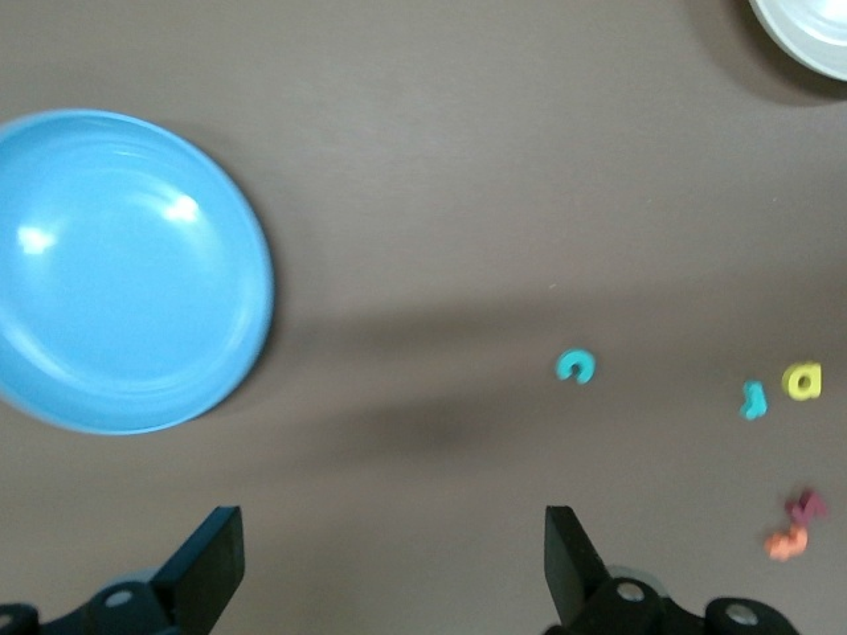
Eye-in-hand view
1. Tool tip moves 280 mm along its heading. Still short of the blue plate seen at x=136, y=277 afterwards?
Nope
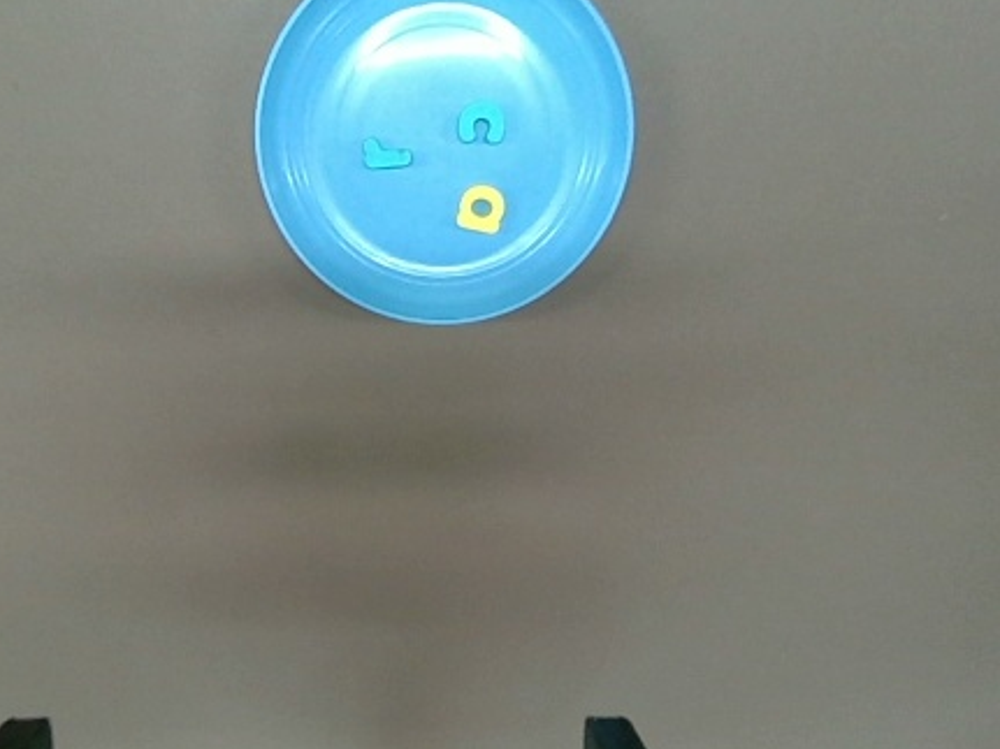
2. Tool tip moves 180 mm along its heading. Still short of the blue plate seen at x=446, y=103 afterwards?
Yep
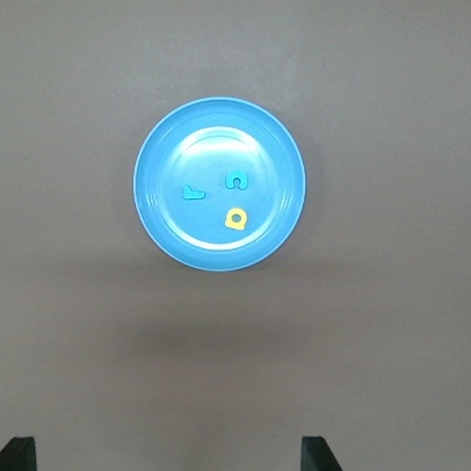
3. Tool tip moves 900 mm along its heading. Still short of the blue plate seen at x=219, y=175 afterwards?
Nope
